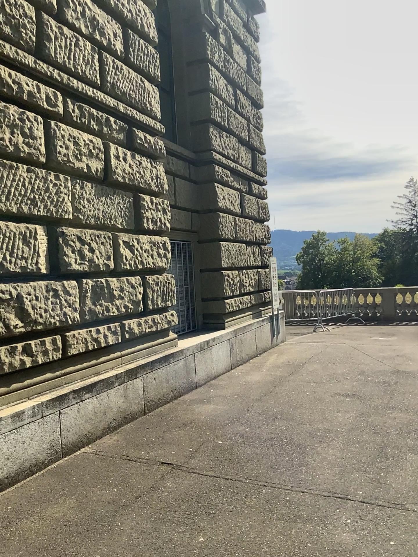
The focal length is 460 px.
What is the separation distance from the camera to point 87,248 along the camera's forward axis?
476 centimetres

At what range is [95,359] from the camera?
4781mm

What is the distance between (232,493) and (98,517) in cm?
93

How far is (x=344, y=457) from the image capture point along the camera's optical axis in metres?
3.81

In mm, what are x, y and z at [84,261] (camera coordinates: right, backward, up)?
(-1252, -4715, 115)

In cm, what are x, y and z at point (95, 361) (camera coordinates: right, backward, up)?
(-115, -476, -91)

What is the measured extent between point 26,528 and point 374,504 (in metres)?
2.25

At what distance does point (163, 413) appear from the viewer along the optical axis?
4.99 metres

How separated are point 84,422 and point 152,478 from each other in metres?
1.04

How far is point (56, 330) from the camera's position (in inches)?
167

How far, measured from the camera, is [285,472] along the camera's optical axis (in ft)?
11.7

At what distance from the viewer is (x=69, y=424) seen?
13.5 ft

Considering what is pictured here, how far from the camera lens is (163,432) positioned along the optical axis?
4.45 metres

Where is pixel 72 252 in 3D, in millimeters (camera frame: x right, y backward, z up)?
(-1336, -4551, 197)

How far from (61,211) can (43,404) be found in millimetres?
1781

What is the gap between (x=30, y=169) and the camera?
4090mm

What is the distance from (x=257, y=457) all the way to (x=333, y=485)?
0.71 meters
